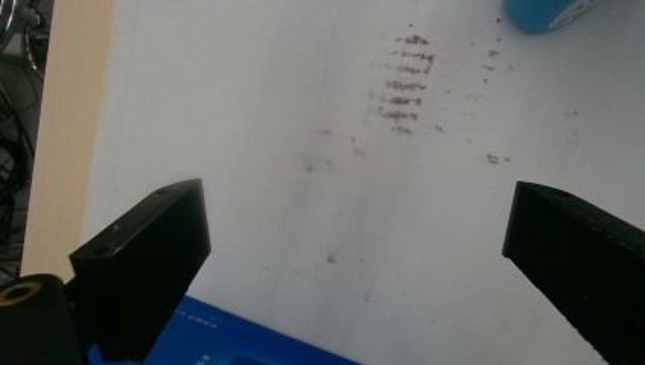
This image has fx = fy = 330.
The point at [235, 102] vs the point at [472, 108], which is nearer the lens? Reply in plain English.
The point at [472, 108] is closer to the camera.
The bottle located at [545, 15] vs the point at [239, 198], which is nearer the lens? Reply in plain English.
The bottle located at [545, 15] is closer to the camera.
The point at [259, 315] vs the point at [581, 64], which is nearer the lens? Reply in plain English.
The point at [581, 64] is closer to the camera.
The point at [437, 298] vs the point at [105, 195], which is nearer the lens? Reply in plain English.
The point at [437, 298] is closer to the camera.
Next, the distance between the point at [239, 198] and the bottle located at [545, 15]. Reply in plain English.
Just about 25.2 cm.
